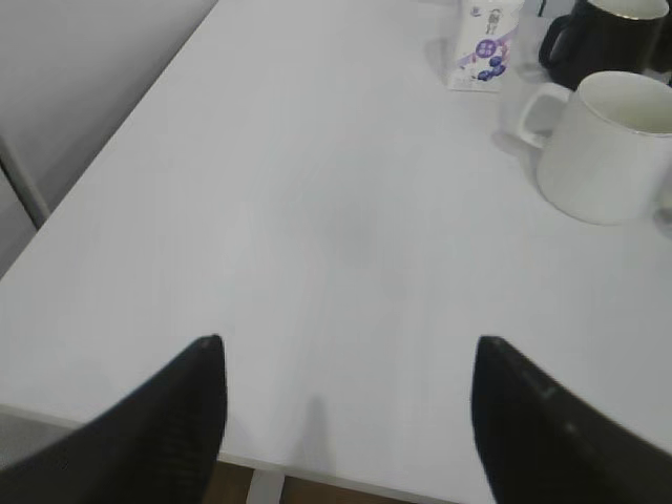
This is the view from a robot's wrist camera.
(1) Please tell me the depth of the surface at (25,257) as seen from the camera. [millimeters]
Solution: 356
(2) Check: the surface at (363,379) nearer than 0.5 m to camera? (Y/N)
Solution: Y
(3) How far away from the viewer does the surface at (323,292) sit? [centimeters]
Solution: 35.1
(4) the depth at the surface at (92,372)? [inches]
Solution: 11.9
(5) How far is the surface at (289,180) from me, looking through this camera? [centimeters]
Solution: 42.6
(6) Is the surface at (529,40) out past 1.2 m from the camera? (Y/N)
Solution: N
